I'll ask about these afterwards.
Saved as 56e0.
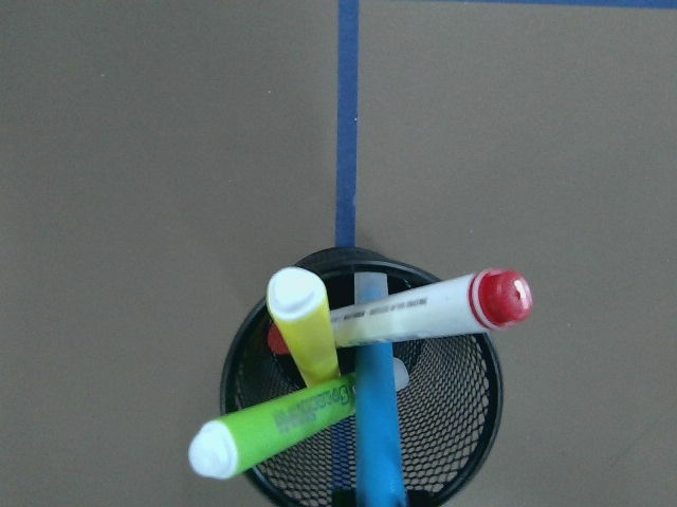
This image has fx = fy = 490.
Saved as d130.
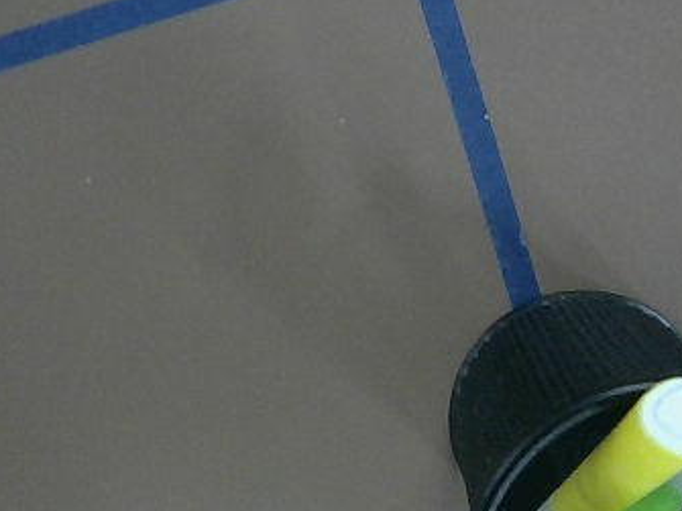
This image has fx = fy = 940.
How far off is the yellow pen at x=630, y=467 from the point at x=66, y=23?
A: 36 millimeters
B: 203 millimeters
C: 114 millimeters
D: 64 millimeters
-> B
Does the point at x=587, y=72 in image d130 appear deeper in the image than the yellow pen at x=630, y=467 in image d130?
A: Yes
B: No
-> A
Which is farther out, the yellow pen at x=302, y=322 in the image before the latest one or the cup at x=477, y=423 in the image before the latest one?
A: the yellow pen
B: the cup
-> B
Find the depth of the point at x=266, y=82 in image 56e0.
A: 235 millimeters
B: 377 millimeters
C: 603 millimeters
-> A
